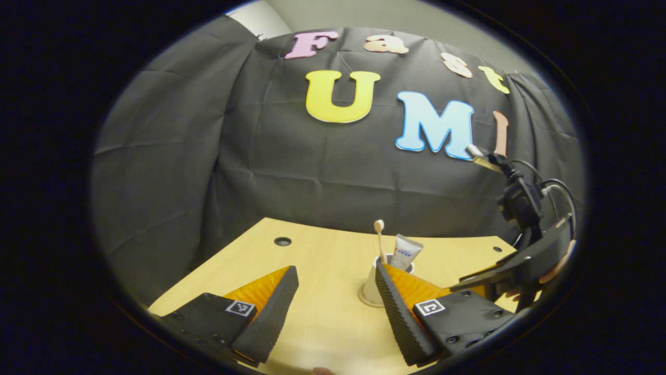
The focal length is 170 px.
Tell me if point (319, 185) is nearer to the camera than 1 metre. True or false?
True
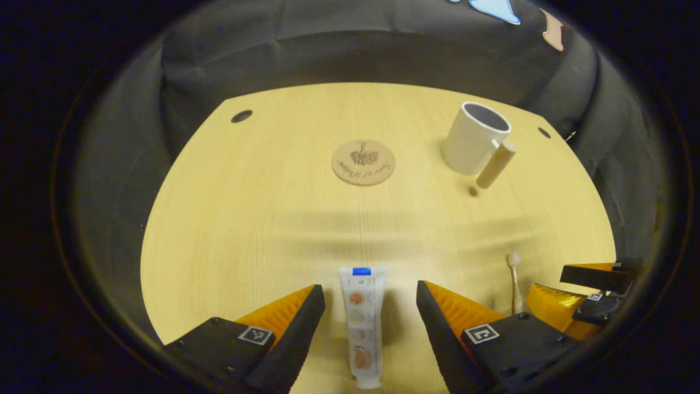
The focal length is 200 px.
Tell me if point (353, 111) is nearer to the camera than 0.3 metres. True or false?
False
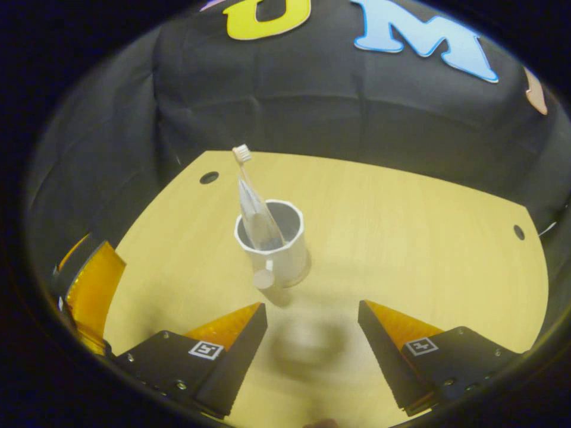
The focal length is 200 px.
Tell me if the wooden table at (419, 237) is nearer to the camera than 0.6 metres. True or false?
True
